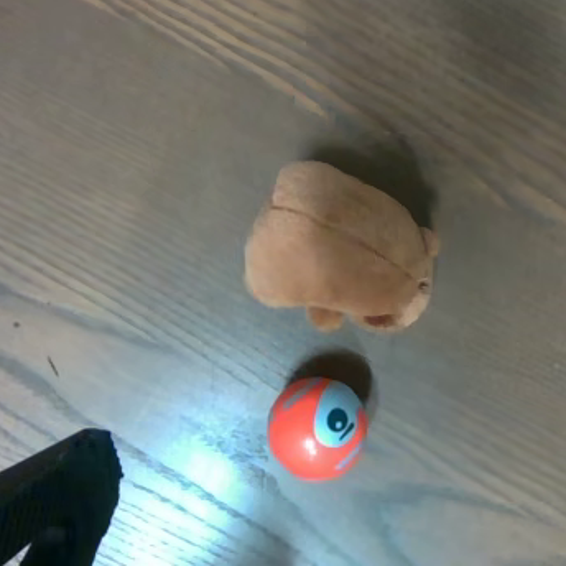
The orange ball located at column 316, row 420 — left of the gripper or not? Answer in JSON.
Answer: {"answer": true}
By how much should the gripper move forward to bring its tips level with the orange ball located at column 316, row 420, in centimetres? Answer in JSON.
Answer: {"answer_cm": 15.5}
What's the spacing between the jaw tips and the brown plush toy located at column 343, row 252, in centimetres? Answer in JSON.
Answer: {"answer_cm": 17.3}
